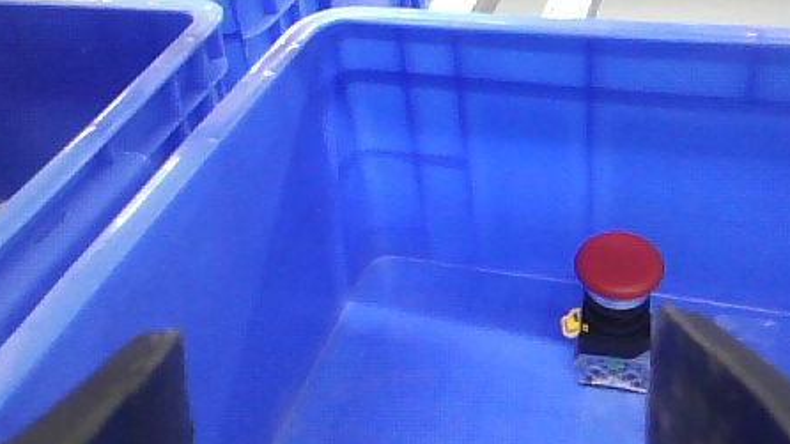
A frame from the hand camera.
Could a parallel gripper set to 2 cm close around the red button? Answer yes or no.
no
I'd like the distance from the camera to the red button. Give it in centimeters. Roughly is fine. Digits only.
38
